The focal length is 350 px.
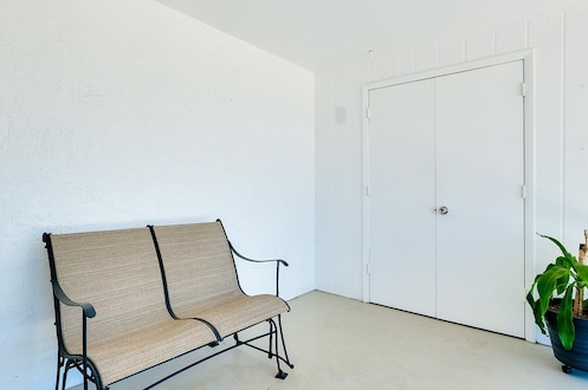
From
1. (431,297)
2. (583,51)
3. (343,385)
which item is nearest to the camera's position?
(343,385)

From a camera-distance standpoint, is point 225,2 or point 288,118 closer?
point 225,2

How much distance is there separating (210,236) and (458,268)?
215cm

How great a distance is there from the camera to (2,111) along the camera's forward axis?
1.80 metres

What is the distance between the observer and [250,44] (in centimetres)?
323

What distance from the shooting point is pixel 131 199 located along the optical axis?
2.36m

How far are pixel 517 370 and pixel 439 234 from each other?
118cm

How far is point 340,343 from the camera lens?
272cm

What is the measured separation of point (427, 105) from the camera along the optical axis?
322 cm

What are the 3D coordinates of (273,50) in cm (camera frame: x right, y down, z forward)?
(-20, -142, 339)

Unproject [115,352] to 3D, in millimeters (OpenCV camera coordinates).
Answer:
(-817, 719, 1578)

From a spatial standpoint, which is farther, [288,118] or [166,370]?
[288,118]

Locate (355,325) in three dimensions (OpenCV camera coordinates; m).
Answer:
(0.53, 1.13, 3.07)

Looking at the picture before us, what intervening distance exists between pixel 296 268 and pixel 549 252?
7.32ft

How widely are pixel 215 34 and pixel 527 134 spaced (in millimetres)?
2621

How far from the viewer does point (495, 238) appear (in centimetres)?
292

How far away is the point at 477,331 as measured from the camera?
2962 mm

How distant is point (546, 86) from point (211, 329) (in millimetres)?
2916

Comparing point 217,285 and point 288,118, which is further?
point 288,118

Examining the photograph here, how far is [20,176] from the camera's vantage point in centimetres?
187

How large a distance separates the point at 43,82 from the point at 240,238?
1876 mm

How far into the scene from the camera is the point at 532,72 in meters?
2.72

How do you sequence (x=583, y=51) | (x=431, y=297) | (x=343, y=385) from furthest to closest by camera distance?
(x=431, y=297)
(x=583, y=51)
(x=343, y=385)
